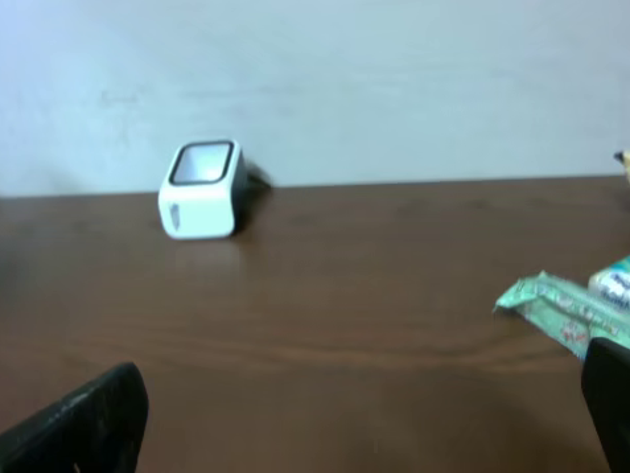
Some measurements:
I need to move sideways to line up with the green packet, and the move is 15.7 centimetres to the right.
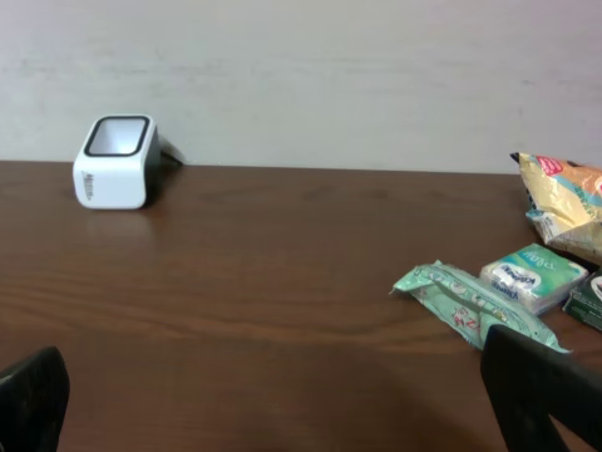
I need to move sideways to line up with the green packet at column 472, row 306, and the move is 15.2 centimetres to the right.
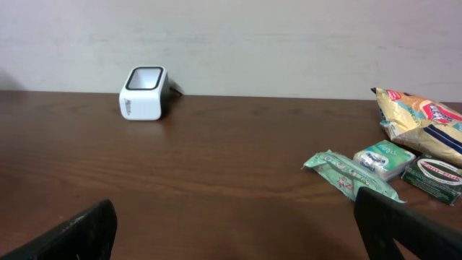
I need to move sideways to line up with the green packet at column 345, row 174, and the move is 14.9 centimetres to the right.
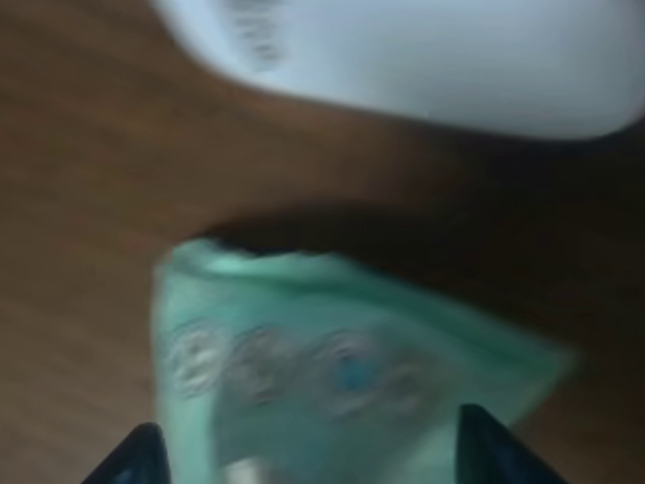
I need to move sideways to line up with the teal packet, and the move is 0.6 centimetres to the right.
